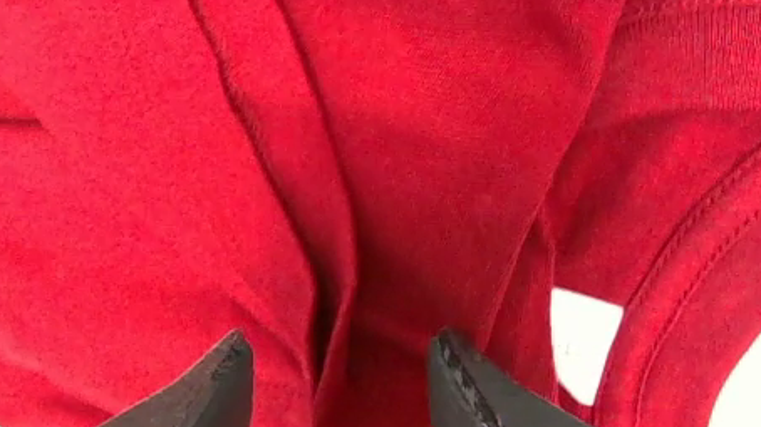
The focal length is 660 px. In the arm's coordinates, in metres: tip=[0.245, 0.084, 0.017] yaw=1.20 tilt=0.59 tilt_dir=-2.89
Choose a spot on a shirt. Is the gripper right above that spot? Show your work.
Shirt: pixel (354, 171)
Where the gripper would land: (342, 330)
Offset right in the picture ≈ 0.001 m
Offset up in the picture ≈ 0.037 m
Picture right, in the arm's axes = (cos(yaw), sin(yaw)) = (cos(1.20), sin(1.20)) = (0.362, 0.932)
Picture up, in the arm's axes = (-sin(yaw), cos(yaw)) = (-0.932, 0.362)
Move = offset right × picture right + offset up × picture up = 0.001 × (0.362, 0.932) + 0.037 × (-0.932, 0.362) = (-0.034, 0.014) m
New position = tip + move = (0.245, 0.084) + (-0.034, 0.014) = (0.211, 0.098) m
Distance to move = √((-0.034)² + 0.014²) = 0.037 m
Lined up (within 0.02 m)? 0.037 ≥ 0.02, so no
